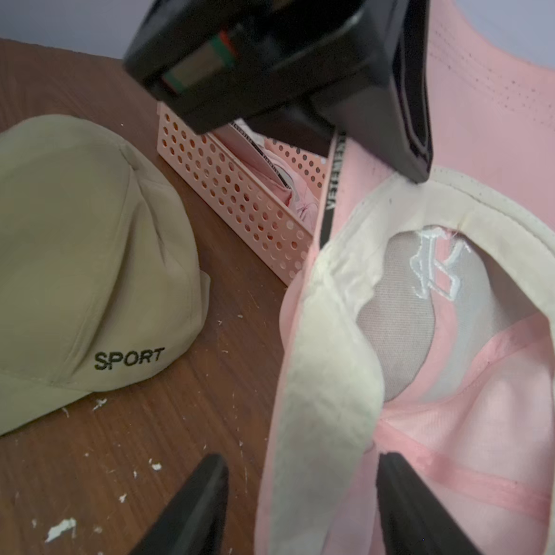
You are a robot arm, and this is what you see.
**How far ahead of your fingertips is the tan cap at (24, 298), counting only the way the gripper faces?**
approx. 11cm

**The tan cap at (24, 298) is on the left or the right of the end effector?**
left

